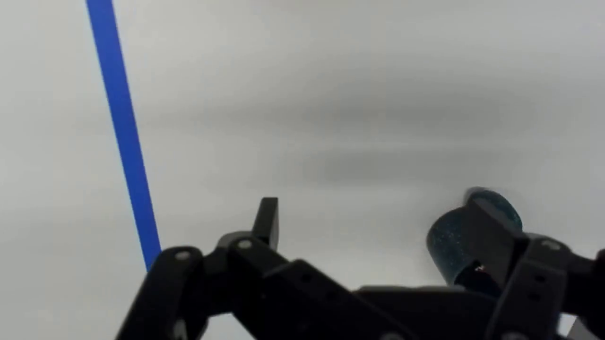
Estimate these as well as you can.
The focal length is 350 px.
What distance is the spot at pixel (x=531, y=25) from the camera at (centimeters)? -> Approx. 34.2 cm.
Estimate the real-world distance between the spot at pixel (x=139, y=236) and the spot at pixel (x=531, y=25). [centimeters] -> Approx. 48.9 cm.
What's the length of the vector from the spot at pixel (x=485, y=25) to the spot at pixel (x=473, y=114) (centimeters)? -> Approx. 9.0 cm.
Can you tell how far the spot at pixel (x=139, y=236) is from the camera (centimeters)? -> Approx. 42.6 cm.
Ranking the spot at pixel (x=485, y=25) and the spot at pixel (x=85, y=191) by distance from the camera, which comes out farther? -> The spot at pixel (x=85, y=191).
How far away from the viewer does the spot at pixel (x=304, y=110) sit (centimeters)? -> Approx. 36.9 cm.
